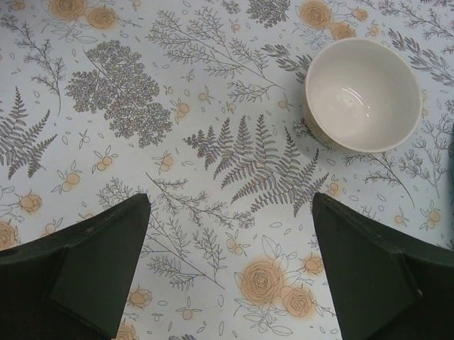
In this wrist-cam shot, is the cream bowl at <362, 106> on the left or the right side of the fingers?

right

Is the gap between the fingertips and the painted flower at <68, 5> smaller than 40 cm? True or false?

true

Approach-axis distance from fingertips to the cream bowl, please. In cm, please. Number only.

18.3

